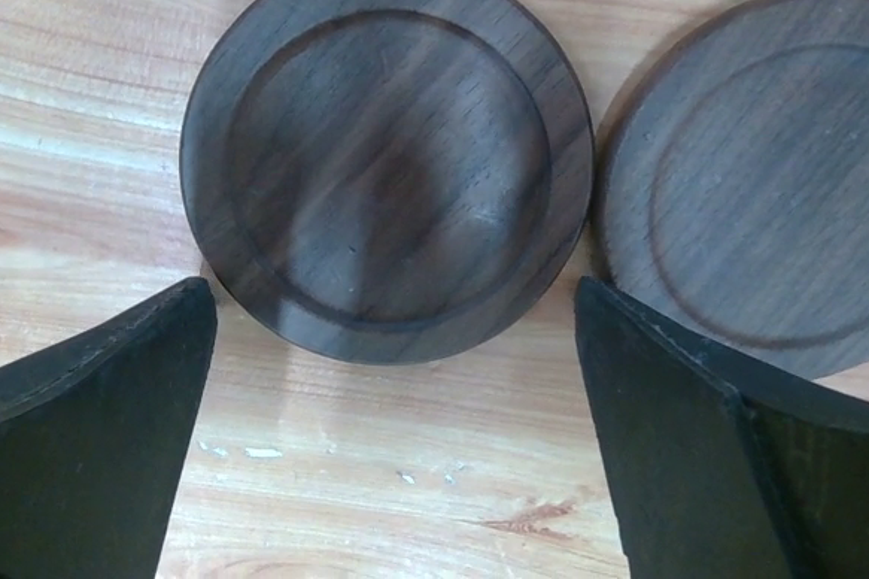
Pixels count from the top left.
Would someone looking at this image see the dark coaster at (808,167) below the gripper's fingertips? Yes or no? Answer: no
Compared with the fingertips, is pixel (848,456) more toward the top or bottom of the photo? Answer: bottom
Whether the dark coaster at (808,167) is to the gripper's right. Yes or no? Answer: yes
